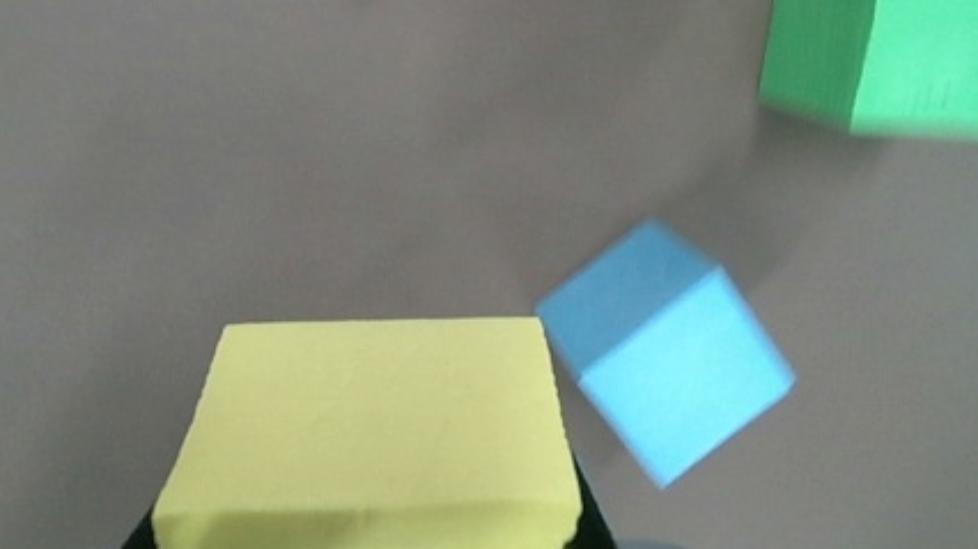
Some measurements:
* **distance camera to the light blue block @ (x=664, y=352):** 31 centimetres.
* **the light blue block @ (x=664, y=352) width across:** 6 centimetres.
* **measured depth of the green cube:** 29 centimetres.
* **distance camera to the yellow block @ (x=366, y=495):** 12 centimetres.
